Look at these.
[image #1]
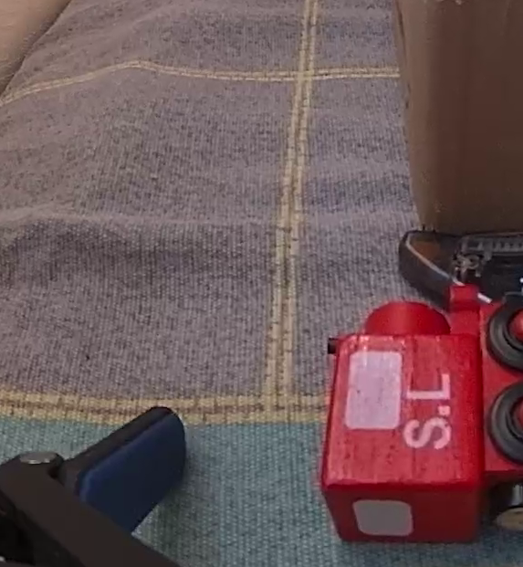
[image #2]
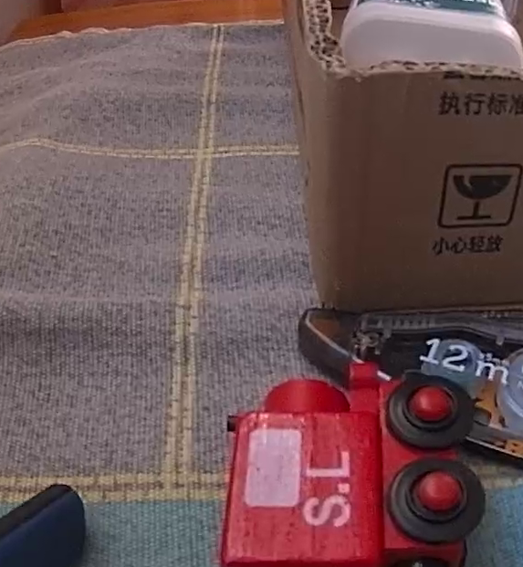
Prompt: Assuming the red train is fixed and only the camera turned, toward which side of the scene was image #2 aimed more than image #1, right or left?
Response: Right.

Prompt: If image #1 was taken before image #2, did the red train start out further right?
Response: Yes.

